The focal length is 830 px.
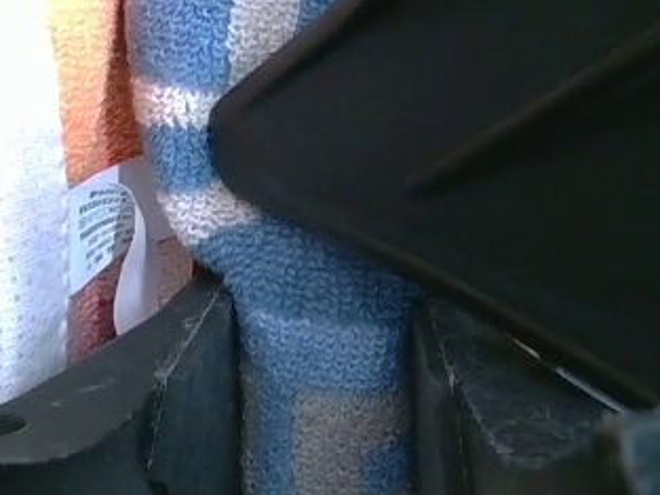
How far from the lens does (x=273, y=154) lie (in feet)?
0.368

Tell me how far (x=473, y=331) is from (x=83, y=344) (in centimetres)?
6.1

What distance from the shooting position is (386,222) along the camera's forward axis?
4.08 inches

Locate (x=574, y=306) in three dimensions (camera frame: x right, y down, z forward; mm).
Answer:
(27, 6, 91)

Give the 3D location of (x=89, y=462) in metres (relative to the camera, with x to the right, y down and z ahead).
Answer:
(-0.019, 0.017, 0.068)

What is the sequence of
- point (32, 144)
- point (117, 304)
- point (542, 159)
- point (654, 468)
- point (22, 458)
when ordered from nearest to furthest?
point (654, 468) → point (22, 458) → point (542, 159) → point (32, 144) → point (117, 304)

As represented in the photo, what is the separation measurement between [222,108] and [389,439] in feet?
0.187

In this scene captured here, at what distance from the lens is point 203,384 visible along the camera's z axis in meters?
0.112

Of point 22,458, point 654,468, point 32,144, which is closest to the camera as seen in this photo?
point 654,468

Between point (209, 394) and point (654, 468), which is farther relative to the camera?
point (209, 394)

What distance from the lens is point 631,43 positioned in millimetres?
78

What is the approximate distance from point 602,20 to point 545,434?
0.135 feet

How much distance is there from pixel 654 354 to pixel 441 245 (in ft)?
0.089

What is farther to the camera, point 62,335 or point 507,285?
point 62,335

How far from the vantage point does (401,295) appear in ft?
0.407

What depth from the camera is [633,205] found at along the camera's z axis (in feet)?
0.275

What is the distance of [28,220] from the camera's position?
0.366 feet

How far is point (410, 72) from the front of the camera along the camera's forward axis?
3.78 inches

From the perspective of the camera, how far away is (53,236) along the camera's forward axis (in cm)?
11.6

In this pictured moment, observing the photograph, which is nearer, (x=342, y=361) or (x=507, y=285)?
(x=507, y=285)

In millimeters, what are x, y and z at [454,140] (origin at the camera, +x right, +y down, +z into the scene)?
(14, -13, 95)

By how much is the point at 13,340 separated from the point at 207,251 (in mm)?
29
